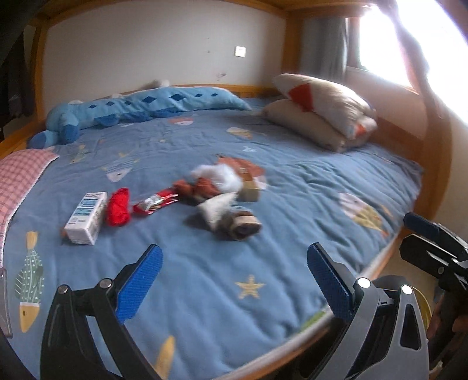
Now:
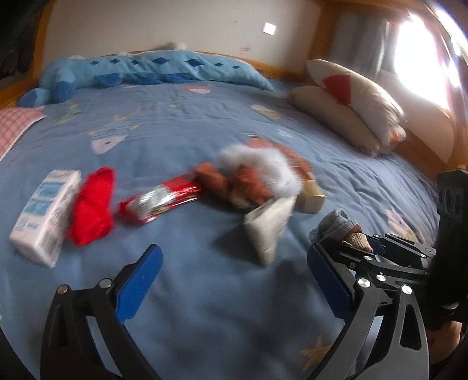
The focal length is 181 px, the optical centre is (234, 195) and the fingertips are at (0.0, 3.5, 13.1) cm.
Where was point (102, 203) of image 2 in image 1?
[124, 205]
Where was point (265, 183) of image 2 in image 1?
[213, 186]
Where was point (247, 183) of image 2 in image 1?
[202, 187]
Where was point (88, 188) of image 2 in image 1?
[115, 198]
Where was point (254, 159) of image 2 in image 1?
[209, 172]
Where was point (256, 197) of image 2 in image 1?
[208, 195]
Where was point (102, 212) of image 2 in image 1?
[124, 209]
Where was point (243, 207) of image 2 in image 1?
[201, 201]
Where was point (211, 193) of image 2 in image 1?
[184, 196]
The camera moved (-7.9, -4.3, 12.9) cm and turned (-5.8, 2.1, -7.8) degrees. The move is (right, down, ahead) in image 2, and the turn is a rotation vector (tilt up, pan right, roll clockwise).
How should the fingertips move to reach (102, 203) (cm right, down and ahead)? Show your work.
Same point in image 1: (124, 205)
Lens distortion: too large to triangulate
Depth by eye ≈ 13.3 cm
Right of the camera ≈ -12.1 cm
Down from the camera ≈ 0.8 cm
From the fingertips = (right, down, depth) - fingertips = (-12.1, 0.8, 13.3) - (0.0, 3.5, 13.1) = (-12.1, -2.7, 0.2) cm
Would the fingertips close on that exact spot? no
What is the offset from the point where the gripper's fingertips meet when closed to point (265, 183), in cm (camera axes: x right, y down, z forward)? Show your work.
Same point in image 1: (213, 186)
Lens distortion: small
Without the rotation = (213, 186) rotated by (5.8, -2.1, 7.8) degrees = (209, 164)
Parallax in x = 209 - 265 = -56 px
Pixels from centre = 209 - 234 = -25 px
Depth = (focal length × move right - pixels from centre × move ahead) / parallax = (181 × (-7.9) - (-25) × 12.9) / (-56) = (-1429.9 - (-322.5)) / (-56) = -1107.4 / (-56) = 19.8 cm
Right of the camera = (x - centre x) × depth / focal length = (265 - 234) × 19.8 / 181 = 3.4 cm
Down from the camera = (y - centre y) × depth / focal length = (183 - 195) × 19.8 / 181 = -1.3 cm
From the fingertips = (right, down, depth) - fingertips = (3.4, -1.3, 19.8) - (0.0, 3.5, 13.1) = (3.4, -4.8, 6.7) cm
Would the fingertips close on that exact spot? no
